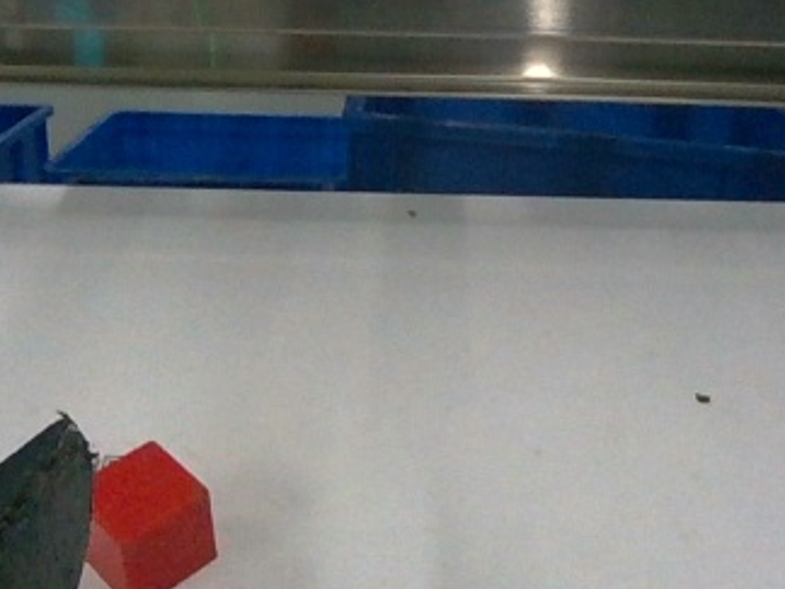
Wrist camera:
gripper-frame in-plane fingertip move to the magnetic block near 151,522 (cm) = left 10; down 17
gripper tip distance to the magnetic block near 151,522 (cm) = 25
